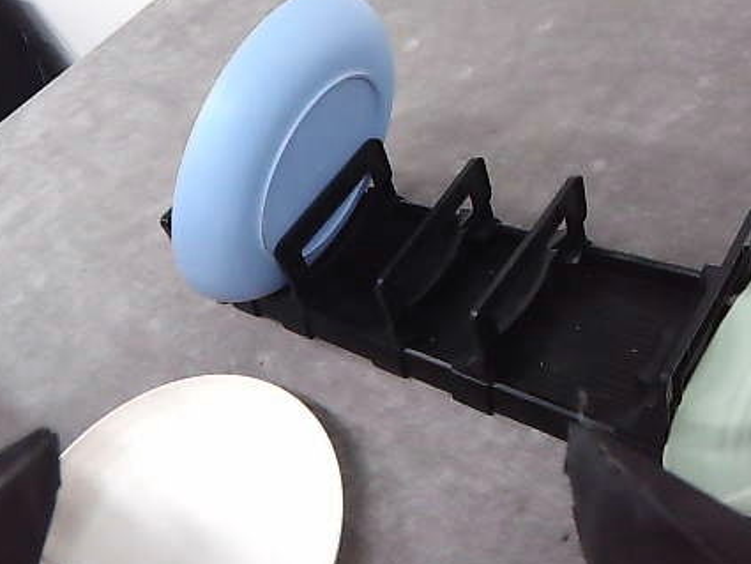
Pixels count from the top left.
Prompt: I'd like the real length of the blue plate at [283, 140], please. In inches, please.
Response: 7.3 in.

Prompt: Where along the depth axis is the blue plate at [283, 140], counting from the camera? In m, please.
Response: About 0.420 m.

